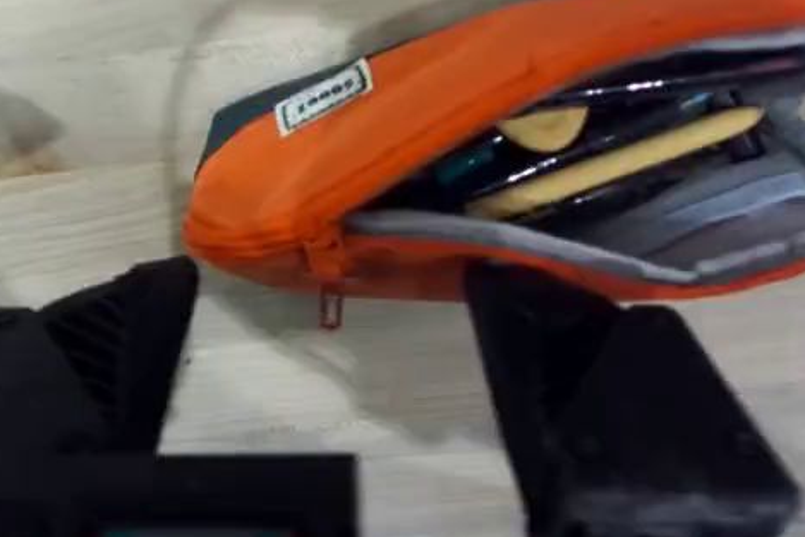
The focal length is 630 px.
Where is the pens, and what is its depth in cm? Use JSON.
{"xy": [627, 160], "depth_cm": 22.4}
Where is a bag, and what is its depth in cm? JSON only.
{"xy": [455, 134], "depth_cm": 16.8}
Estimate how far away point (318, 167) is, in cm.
18.8
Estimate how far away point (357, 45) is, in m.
0.258
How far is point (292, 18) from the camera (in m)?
0.257
